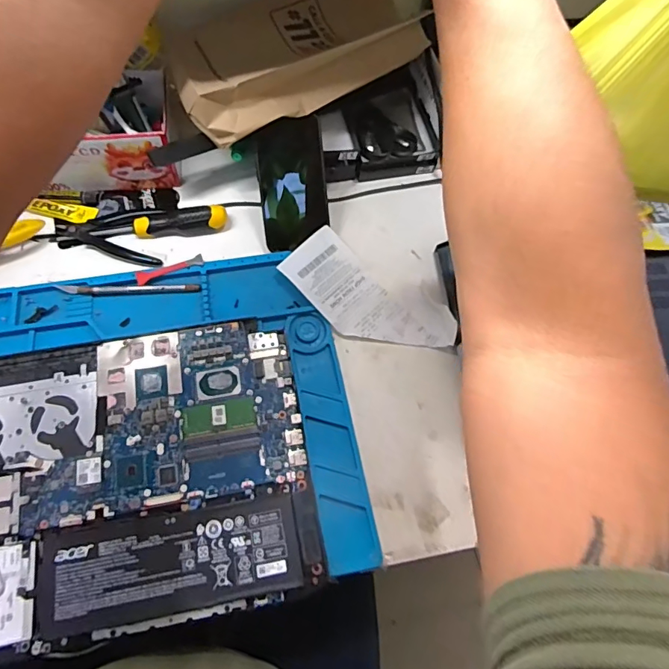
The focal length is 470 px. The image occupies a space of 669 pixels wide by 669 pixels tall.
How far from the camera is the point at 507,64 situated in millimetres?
238

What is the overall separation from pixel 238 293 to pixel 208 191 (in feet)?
0.491

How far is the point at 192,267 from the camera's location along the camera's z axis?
49.9 centimetres

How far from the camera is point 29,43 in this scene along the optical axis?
0.543 ft

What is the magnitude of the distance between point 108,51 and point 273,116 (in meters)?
0.278

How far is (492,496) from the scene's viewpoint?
223 mm

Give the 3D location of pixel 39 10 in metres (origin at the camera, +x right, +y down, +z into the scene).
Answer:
(-0.118, -0.130, 0.164)

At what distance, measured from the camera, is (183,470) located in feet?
1.394

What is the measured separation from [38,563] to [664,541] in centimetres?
43.5

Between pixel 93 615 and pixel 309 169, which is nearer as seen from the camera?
pixel 93 615

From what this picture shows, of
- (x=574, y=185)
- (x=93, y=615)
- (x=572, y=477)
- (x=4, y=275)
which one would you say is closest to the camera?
(x=572, y=477)

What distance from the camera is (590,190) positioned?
21.9 cm

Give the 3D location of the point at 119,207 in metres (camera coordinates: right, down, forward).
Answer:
(-0.261, -0.155, 0.529)

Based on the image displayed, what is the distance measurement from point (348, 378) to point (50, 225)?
0.386m

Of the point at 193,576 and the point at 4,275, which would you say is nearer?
the point at 193,576

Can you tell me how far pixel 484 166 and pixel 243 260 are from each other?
12.71 inches

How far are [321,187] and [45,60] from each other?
35.8 cm

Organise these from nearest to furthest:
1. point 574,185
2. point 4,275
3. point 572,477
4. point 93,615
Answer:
point 572,477
point 574,185
point 93,615
point 4,275

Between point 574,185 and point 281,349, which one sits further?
point 281,349

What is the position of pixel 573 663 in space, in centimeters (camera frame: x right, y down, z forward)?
(7.9, 10.9, 17.8)

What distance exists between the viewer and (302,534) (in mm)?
419

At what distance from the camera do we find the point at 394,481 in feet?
1.511

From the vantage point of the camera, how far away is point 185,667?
0.371m
